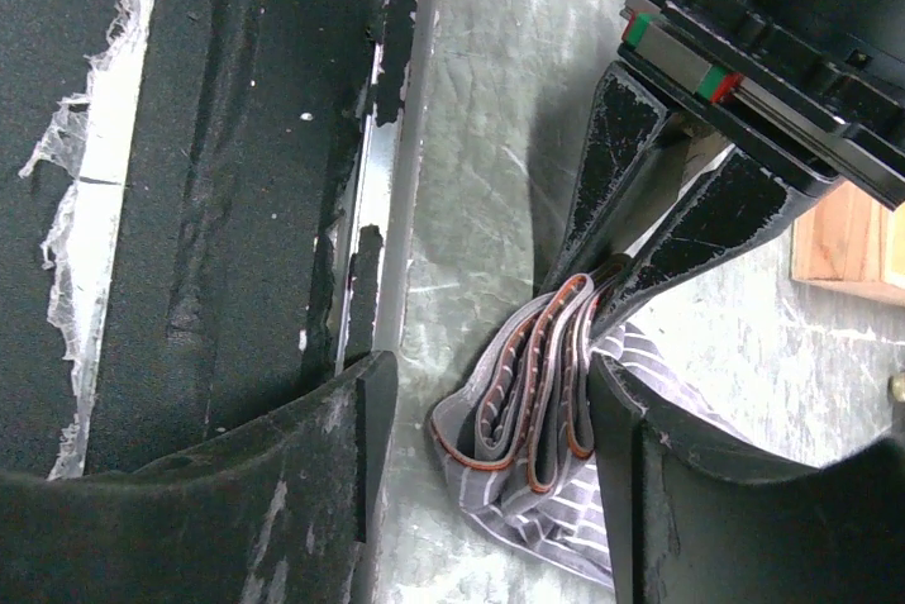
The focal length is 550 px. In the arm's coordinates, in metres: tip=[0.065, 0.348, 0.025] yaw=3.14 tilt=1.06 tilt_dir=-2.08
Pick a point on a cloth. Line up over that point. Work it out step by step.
Cloth: pixel (510, 432)
Going straight down, the gripper lands at: (451, 359)
Error right in the image ≈ 0.011 m
Error up in the image ≈ -0.020 m
Image right, in the arm's axes = (cos(yaw), sin(yaw)) = (cos(3.14), sin(3.14)) = (-1.000, 0.002)
Image up, in the arm's axes = (-sin(yaw), cos(yaw)) = (-0.002, -1.000)
Move = error right × image right + error up × image up = 0.011 × (-1.000, 0.002) + (-0.020) × (-0.002, -1.000) = (-0.011, 0.020) m
New position = tip + move = (0.065, 0.348) + (-0.011, 0.020) = (0.054, 0.368) m
Length of the move = √((-0.011)² + 0.020²) = 0.023 m
Lined up before moving (within 0.02 m)? 0.023 ≥ 0.02, so no
